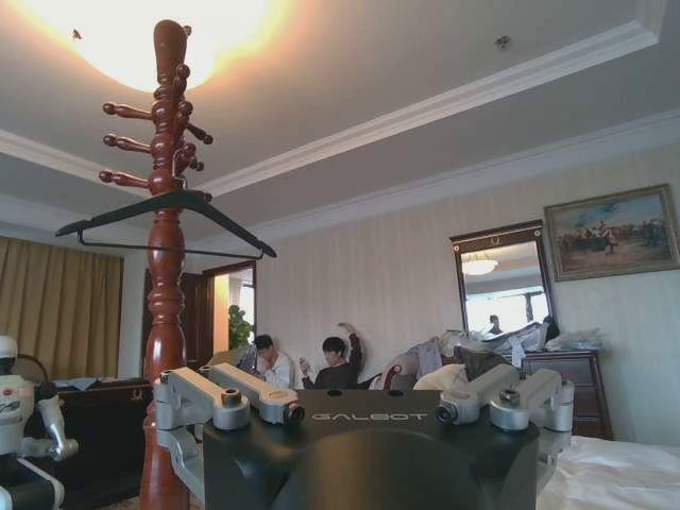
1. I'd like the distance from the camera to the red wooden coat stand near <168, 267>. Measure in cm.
Close to 91.6 cm.
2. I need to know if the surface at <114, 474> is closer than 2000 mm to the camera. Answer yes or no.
No.
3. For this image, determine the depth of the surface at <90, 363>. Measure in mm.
It's about 4833 mm away.
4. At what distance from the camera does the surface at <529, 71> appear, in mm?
The surface at <529, 71> sits about 2573 mm away.
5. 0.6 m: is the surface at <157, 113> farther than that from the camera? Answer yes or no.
Yes.
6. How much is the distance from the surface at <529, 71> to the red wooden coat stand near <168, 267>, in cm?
My estimate is 258.0 cm.
